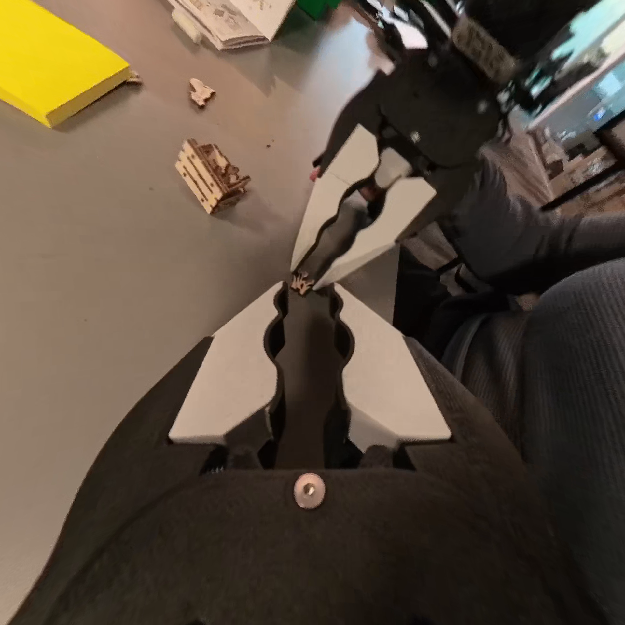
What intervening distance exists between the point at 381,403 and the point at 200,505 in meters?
0.047

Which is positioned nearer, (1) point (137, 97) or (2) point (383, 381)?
(2) point (383, 381)

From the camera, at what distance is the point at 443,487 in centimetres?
5.1

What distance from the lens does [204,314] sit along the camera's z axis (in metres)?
0.152

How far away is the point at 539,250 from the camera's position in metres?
0.317

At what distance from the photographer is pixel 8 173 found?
13.2cm

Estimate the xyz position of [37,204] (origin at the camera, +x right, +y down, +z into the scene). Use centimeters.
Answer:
(-13.9, -5.5, 13.2)

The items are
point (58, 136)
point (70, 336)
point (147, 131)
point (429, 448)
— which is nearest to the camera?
point (429, 448)

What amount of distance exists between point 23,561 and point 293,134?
1.060 ft

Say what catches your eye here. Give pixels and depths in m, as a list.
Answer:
- instruction booklet [236, 23]: 0.271 m
- partly built wooden box-like model [211, 175]: 0.157 m
- yellow box [50, 61]: 0.157 m

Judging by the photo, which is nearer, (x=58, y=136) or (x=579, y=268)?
(x=58, y=136)

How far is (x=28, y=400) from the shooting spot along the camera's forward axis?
0.345 feet

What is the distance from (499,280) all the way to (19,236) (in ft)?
1.516

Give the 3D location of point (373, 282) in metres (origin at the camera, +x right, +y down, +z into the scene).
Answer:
(0.054, -0.027, 0.234)

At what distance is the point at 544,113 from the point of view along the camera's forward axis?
189.11 inches

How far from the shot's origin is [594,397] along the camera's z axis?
6.95 inches

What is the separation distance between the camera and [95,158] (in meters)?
0.156

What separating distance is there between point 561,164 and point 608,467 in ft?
20.314
